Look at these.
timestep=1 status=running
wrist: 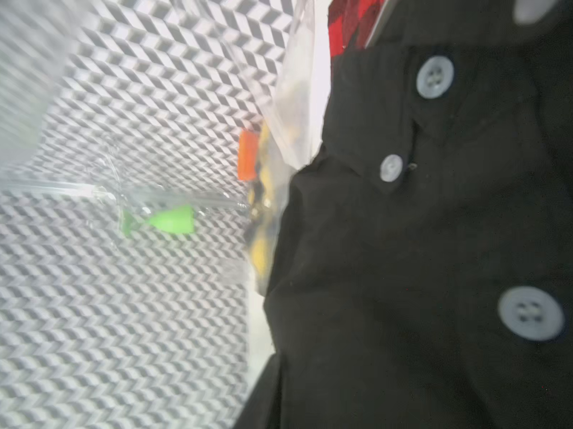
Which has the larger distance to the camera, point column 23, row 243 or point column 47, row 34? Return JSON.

{"answer": "point column 23, row 243"}

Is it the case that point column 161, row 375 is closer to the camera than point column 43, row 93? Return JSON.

{"answer": false}

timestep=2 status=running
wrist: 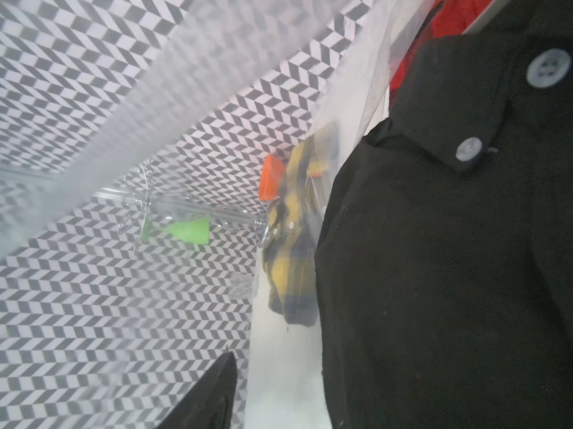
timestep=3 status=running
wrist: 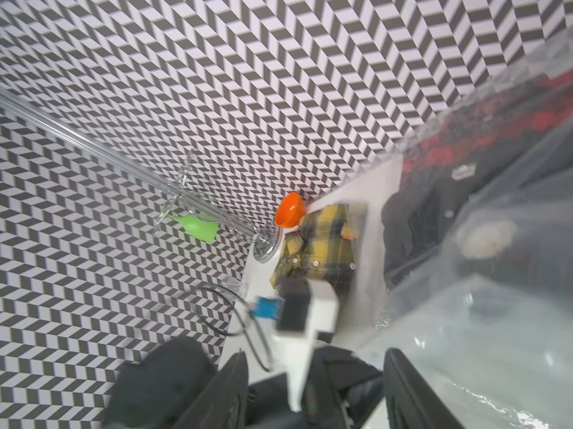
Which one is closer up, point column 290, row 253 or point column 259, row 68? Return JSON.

{"answer": "point column 259, row 68"}

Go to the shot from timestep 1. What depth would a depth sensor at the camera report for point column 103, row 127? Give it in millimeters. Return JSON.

{"answer_mm": 520}

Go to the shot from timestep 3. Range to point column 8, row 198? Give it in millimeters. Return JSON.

{"answer_mm": 579}

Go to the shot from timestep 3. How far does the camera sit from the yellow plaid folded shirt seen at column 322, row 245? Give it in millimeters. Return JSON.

{"answer_mm": 547}

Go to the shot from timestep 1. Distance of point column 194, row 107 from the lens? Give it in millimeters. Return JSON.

{"answer_mm": 509}

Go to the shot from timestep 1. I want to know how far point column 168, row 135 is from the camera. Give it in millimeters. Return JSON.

{"answer_mm": 567}

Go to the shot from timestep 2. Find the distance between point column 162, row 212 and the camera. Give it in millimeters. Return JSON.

{"answer_mm": 752}

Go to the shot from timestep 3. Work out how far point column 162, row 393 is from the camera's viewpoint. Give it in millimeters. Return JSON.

{"answer_mm": 151}

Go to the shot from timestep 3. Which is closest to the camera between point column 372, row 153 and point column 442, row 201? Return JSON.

{"answer": "point column 442, row 201"}

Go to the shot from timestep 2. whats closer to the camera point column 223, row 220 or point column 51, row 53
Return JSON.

{"answer": "point column 51, row 53"}

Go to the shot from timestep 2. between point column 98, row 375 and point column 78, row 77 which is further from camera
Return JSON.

{"answer": "point column 98, row 375"}

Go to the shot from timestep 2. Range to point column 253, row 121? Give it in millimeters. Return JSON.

{"answer_mm": 526}

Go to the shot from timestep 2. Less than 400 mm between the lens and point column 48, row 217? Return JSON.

{"answer": false}

